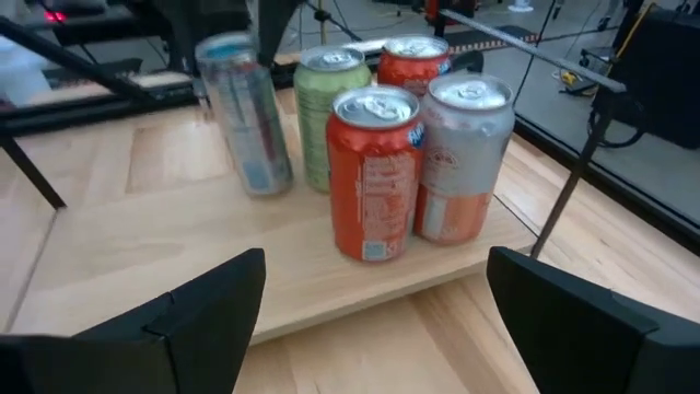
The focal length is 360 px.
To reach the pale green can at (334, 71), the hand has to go left.
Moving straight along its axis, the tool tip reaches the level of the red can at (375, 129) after 12.0 cm.
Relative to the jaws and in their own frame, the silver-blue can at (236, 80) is 9.4 cm left, 4.6 cm up and 18.4 cm forward.
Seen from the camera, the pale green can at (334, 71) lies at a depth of 27.8 cm.
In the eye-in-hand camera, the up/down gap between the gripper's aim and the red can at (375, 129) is 2.0 cm up.
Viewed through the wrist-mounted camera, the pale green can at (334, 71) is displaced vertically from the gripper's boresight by 5.2 cm up.
